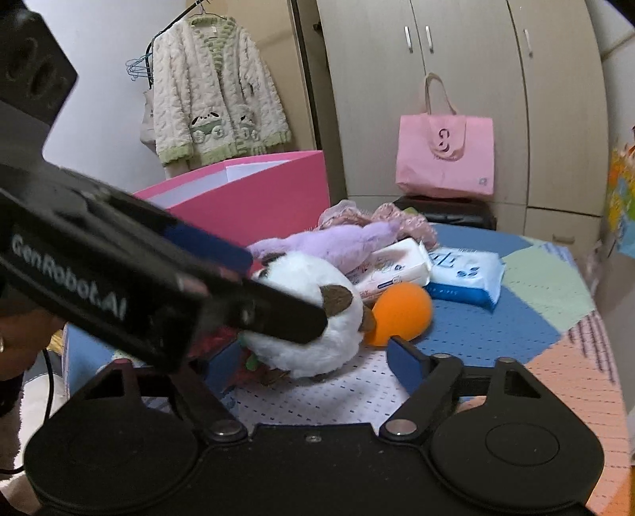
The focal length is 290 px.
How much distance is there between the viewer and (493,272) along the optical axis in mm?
223

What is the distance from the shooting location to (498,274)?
22.7 centimetres

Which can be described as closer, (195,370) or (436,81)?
(195,370)

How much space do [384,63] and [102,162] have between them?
4.392 feet

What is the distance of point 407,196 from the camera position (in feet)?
3.10

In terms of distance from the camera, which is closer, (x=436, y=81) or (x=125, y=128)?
(x=436, y=81)

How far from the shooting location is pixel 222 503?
3.6 centimetres

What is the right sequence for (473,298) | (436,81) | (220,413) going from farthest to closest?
(436,81)
(473,298)
(220,413)

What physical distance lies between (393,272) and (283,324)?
0.14 metres

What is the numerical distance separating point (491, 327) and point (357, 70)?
1.02m

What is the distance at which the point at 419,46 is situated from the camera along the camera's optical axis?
2.352 ft

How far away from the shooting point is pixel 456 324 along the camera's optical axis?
8.02 inches

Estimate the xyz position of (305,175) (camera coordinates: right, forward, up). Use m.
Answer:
(-0.008, 0.344, 0.122)

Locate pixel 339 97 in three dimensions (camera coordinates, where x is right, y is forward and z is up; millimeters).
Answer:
(100, 942, 657)

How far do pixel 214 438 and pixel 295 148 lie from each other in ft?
4.40

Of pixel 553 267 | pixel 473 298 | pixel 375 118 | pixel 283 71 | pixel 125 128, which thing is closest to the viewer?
pixel 473 298

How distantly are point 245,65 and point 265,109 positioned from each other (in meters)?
0.22

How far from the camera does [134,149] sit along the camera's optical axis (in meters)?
1.25

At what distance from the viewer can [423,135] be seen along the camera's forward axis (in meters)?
0.81

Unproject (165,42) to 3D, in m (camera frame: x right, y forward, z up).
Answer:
(-0.524, 0.711, 0.836)

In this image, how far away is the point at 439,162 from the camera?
0.80 m

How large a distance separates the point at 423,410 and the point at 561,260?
330 millimetres

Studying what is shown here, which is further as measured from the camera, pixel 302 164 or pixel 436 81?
pixel 436 81
